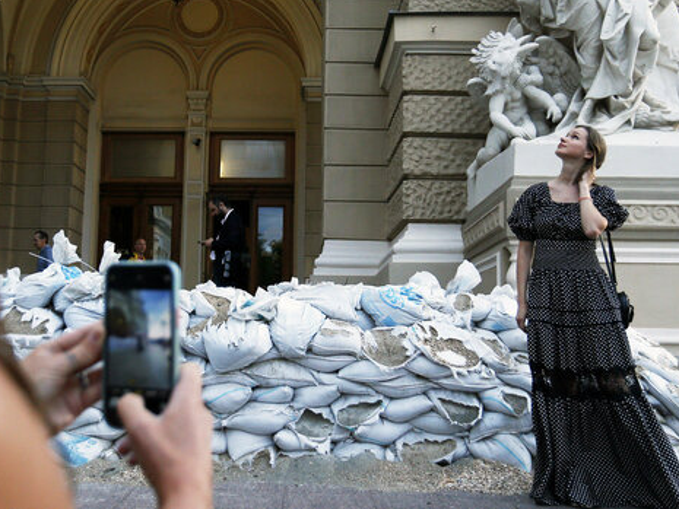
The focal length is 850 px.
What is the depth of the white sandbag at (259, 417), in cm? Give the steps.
Endpoints: (228, 416), (293, 421)
Real size ~ 30.3 cm
Size in the image = sqrt((293 - 228)**2 + (421 - 416)**2) = 65 px
Depth = focal length * real size / size in the image = 850 * 30.3 / 65 = 396.2 cm
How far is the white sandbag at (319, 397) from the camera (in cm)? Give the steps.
Endpoints: (292, 399), (340, 394)
Real size ~ 22.8 cm
Size in the image = sqrt((340 - 292)**2 + (399 - 394)**2) = 48 px
Depth = focal length * real size / size in the image = 850 * 22.8 / 48 = 403.8 cm
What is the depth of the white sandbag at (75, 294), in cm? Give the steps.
Endpoints: (53, 301), (103, 281)
Real size ~ 27.6 cm
Size in the image = sqrt((103 - 53)**2 + (301 - 281)**2) = 54 px
Depth = focal length * real size / size in the image = 850 * 27.6 / 54 = 434.4 cm
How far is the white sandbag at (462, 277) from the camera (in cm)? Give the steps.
Endpoints: (469, 260), (449, 294)
Real size ~ 21.8 cm
Size in the image = sqrt((469 - 449)**2 + (294 - 260)**2) = 39 px
Depth = focal length * real size / size in the image = 850 * 21.8 / 39 = 475.1 cm
